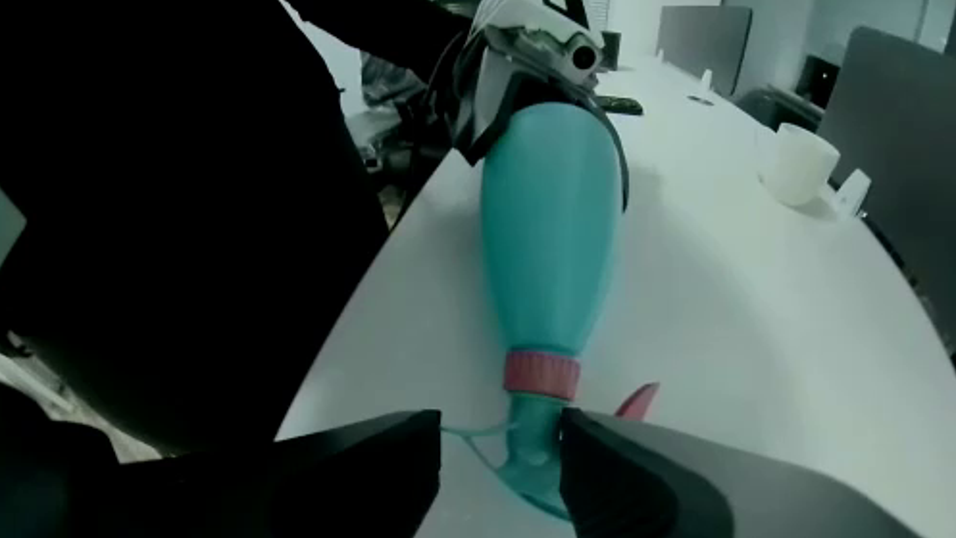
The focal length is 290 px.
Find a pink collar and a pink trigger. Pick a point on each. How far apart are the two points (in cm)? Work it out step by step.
Pink collar: pixel (543, 371), depth ≈ 10.3 cm
Pink trigger: pixel (639, 402), depth ≈ 14.0 cm
Gap in the image plane ≈ 6.8 cm
Depth gap = 14.0 - 10.3 = 3.7 cm
Total distance = sqrt(gap in the image plane^2 + depth gap^2) = sqrt(6.8^2 + 3.7^2) = 7.7 cm
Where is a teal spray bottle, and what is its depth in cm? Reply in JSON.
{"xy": [551, 225], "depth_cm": 11.8}
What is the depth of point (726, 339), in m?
0.16
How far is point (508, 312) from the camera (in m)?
0.12
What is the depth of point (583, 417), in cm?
8.7
